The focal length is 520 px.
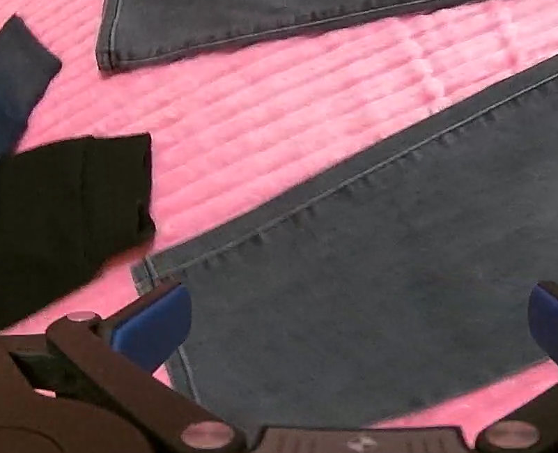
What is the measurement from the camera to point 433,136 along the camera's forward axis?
33.5cm

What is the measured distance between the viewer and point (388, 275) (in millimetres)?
327

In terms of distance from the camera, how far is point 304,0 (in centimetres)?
37.8

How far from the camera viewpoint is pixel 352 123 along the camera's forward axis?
14.06 inches

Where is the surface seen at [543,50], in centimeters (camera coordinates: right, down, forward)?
(19.6, -13.0, 33.4)

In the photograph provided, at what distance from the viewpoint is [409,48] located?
357 mm

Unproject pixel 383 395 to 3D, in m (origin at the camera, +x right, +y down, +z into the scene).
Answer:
(0.063, 0.109, 0.312)

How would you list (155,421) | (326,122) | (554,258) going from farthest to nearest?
(326,122) → (554,258) → (155,421)

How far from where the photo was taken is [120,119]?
1.309 ft

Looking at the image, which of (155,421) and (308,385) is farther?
(308,385)

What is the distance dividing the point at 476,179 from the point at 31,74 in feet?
1.28

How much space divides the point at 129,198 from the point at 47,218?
0.258 feet

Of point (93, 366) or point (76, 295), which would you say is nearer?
point (93, 366)

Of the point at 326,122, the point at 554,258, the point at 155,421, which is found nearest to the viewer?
the point at 155,421

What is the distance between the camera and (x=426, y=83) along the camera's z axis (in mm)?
350

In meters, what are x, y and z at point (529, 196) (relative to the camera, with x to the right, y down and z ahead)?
(0.165, -0.018, 0.312)

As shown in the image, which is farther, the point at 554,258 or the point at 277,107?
the point at 277,107

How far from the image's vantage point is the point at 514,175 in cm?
31.8

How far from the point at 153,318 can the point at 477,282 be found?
246 mm

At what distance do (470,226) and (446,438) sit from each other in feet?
0.91

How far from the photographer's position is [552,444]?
5.8 centimetres

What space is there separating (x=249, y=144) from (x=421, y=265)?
0.15 metres
